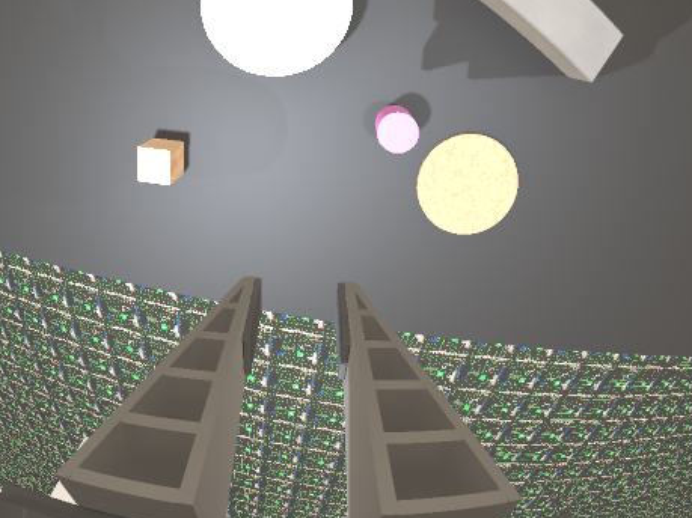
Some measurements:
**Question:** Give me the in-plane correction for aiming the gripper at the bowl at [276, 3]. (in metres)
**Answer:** 0.023 m to the left and 0.109 m up

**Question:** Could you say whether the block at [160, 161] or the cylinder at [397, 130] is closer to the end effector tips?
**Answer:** the cylinder

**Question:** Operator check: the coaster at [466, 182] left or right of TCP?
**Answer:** right

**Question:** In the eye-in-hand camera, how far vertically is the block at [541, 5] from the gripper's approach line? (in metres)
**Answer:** 0.120 m up

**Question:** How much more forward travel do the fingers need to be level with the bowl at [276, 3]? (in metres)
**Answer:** 0.217 m

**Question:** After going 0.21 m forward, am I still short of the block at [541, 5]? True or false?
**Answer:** false

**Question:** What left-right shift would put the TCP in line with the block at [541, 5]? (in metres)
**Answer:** 0.160 m to the right

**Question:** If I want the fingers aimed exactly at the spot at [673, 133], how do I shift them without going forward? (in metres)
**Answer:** 0.344 m to the right and 0.043 m up

